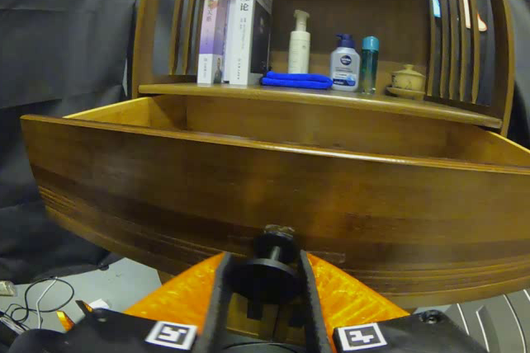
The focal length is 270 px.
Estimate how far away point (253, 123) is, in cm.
47.0
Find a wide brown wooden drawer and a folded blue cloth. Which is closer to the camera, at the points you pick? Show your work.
Wide brown wooden drawer: at (308, 189), depth ~ 14.4 cm
Folded blue cloth: at (297, 80), depth ~ 50.0 cm
Comparison: 14.4 < 50.0
Closer: wide brown wooden drawer
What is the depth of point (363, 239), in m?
0.15
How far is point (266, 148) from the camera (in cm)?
14.1
